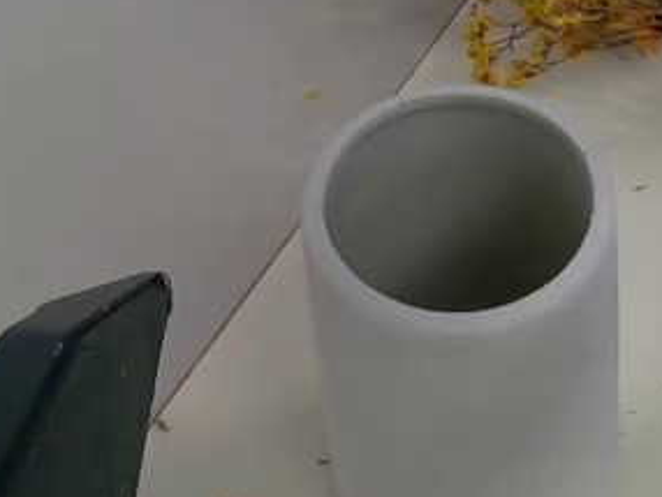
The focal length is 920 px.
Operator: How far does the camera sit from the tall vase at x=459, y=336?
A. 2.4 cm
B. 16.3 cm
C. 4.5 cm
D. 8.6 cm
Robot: B
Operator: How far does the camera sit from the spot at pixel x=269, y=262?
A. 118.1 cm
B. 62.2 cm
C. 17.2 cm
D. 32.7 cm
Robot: D
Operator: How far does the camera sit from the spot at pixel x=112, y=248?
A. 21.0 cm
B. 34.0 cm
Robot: B
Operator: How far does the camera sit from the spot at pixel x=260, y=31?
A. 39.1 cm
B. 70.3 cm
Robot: A
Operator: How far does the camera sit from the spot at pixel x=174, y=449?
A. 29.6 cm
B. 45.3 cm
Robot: A
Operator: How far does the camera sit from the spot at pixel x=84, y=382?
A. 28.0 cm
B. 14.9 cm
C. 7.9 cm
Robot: C
